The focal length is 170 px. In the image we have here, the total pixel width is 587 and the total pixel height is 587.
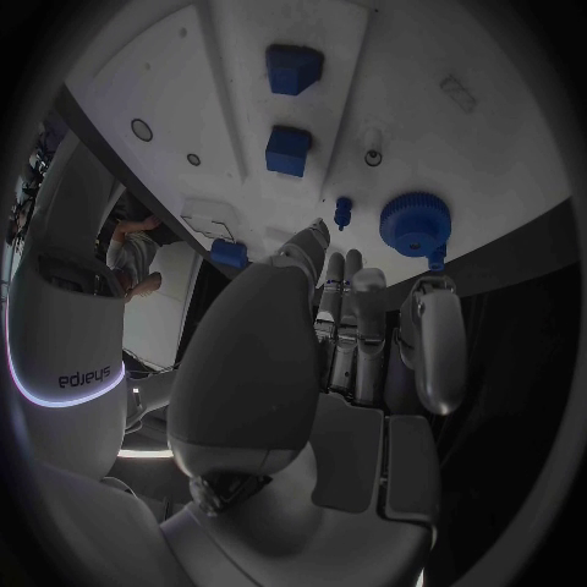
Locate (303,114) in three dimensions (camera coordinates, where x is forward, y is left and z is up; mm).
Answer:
(64, -4, 72)

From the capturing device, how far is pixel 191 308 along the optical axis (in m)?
1.671

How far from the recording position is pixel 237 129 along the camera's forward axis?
0.273 feet

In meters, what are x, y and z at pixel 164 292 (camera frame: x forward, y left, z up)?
(1.514, 1.465, 0.018)

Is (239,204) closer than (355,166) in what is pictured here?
No

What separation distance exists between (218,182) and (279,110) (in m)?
0.090

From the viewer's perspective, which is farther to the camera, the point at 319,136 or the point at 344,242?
the point at 344,242

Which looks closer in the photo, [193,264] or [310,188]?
[310,188]

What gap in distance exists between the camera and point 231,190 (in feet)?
0.474

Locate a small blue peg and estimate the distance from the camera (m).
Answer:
[344, 212], 0.119 m

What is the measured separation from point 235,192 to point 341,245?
0.410 feet

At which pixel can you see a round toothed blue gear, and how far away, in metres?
(415, 223), 0.095 metres

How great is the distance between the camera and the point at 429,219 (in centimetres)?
8.9

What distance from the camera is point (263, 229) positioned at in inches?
7.97

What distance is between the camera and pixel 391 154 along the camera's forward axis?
0.074 meters

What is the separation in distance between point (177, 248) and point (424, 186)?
2.083m

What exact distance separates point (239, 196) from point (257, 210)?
0.025 metres

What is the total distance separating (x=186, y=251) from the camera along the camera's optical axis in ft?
5.240

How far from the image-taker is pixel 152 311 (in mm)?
1463
